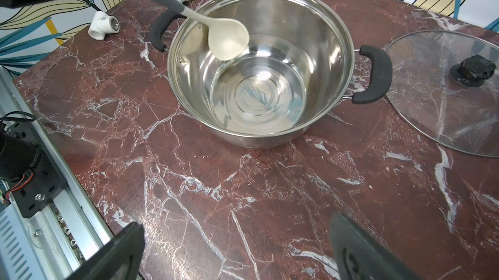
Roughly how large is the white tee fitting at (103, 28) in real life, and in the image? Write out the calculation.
Real size ≈ 6.5 cm
Opposite edges: (99, 40), (109, 16)
Size in pixels = √((109 − 99)² + (40 − 16)²) = 26 px
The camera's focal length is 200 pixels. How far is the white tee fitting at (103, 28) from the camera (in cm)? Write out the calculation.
Depth = focal length × real size / size in pixels = 200 × 6.5 / 26 = 50.0 cm
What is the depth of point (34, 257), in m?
0.297
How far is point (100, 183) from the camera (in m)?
0.340
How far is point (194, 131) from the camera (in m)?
0.363
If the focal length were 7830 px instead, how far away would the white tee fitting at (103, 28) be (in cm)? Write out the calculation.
Depth = focal length × real size / size in pixels = 7830 × 6.5 / 26 = 1957.5 cm
